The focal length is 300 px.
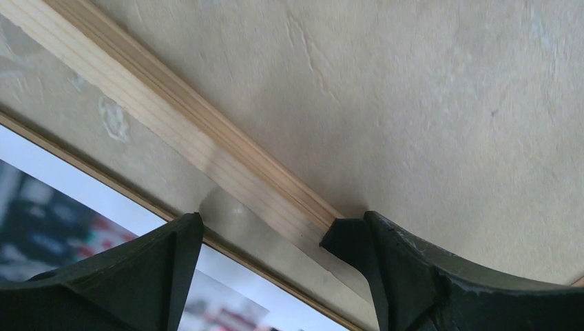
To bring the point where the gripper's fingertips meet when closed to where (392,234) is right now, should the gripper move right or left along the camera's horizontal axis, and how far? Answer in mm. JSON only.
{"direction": "right", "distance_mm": 43}

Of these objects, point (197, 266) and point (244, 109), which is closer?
point (244, 109)

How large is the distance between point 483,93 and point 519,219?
70 mm

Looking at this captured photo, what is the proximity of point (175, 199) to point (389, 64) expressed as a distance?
11.9cm

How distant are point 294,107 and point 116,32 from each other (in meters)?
0.082

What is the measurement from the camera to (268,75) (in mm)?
130

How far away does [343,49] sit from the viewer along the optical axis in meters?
0.126

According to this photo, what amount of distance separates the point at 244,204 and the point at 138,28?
88mm

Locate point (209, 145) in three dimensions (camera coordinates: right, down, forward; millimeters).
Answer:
(-37, -10, 127)

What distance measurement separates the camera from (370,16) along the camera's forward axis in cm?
12.1

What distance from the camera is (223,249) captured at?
156 millimetres

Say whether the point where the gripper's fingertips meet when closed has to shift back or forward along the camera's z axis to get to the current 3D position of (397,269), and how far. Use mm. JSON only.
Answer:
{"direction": "back", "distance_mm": 46}

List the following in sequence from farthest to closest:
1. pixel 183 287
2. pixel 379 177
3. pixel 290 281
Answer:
pixel 290 281 > pixel 379 177 > pixel 183 287

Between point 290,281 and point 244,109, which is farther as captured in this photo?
point 290,281

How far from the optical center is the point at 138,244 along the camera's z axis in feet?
0.324

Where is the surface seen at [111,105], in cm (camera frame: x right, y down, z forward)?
(-8.4, -2.9, 13.3)

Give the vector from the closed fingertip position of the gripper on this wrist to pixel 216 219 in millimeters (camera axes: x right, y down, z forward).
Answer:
(-33, 1, 3)

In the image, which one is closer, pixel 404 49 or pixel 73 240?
pixel 404 49

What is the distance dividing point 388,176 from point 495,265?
8.2cm

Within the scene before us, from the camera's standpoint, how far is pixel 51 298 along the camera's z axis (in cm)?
5.8

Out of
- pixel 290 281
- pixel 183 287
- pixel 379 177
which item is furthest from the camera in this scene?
pixel 290 281

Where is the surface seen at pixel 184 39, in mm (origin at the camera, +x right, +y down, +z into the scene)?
(-48, -55, 125)

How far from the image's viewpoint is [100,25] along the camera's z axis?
0.121 meters

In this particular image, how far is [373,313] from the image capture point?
172 millimetres

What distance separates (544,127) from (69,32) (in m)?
0.205

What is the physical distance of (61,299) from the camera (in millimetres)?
61

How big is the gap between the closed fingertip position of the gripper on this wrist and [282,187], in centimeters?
1.8
